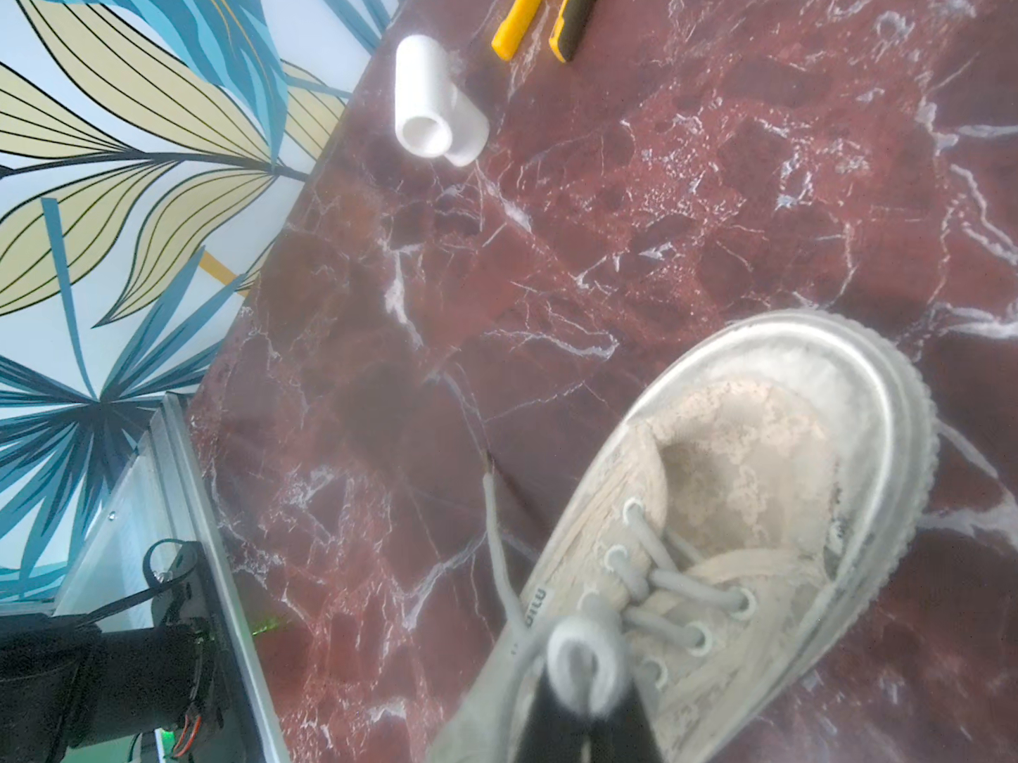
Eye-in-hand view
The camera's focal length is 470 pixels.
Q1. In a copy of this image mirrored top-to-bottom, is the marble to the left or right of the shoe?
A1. Right.

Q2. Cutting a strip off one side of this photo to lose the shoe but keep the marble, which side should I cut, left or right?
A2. Left.

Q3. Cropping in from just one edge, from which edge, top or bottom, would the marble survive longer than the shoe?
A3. Bottom.

